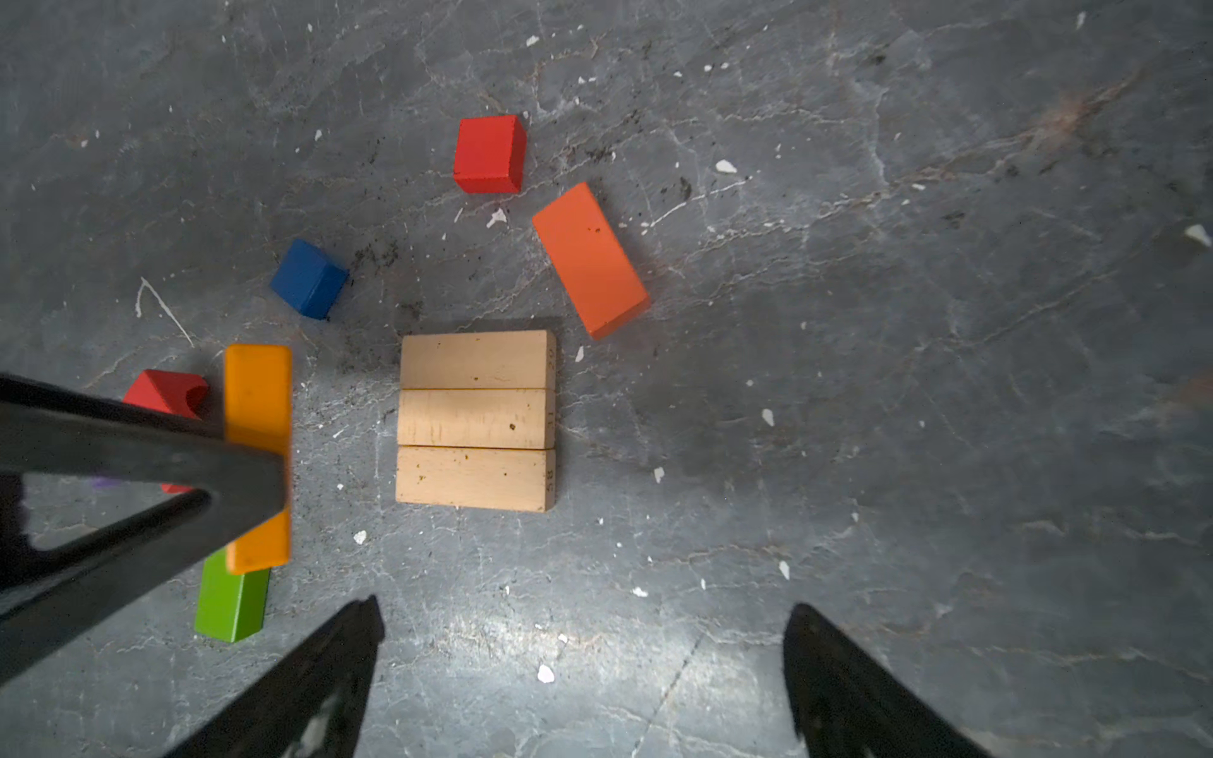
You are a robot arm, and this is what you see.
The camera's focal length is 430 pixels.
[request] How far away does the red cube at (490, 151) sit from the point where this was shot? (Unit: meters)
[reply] 0.204 m
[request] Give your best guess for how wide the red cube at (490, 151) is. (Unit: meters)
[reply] 0.033 m
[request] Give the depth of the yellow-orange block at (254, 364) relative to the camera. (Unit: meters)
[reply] 0.114 m
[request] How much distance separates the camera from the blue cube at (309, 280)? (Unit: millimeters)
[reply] 224 mm
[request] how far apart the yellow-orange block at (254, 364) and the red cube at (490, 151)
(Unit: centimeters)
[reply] 14.0 cm
